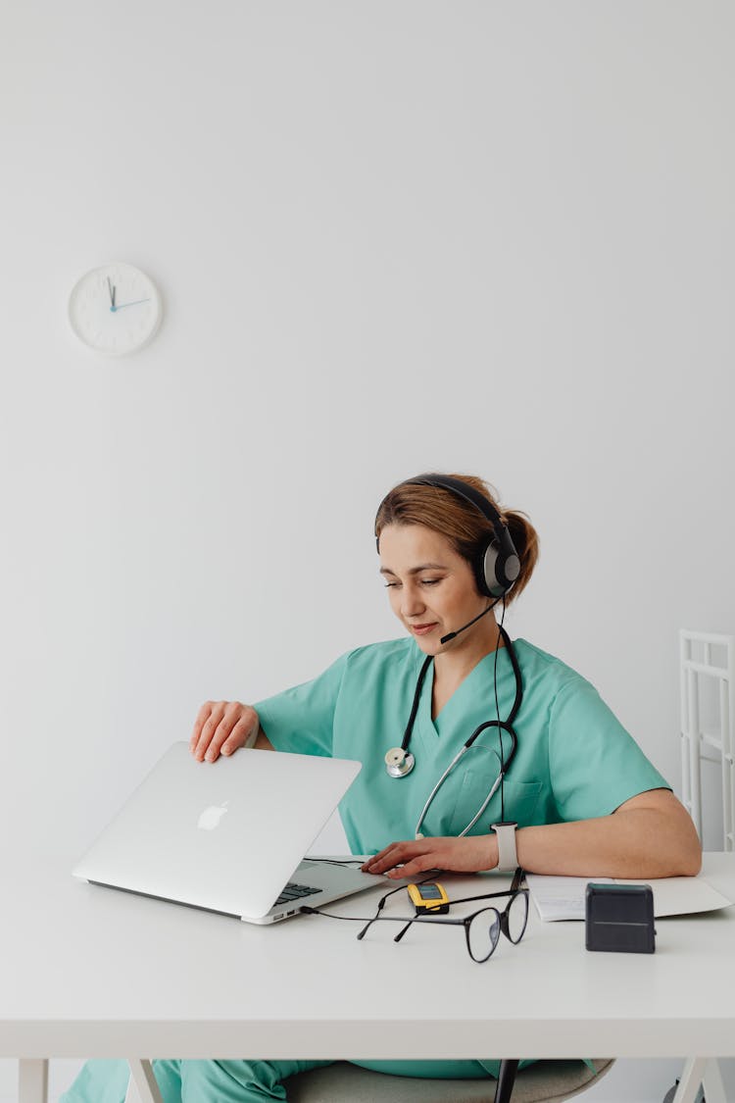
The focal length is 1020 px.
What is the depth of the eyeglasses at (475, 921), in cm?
92.6
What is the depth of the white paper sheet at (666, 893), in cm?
100.6
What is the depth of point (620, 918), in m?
0.870
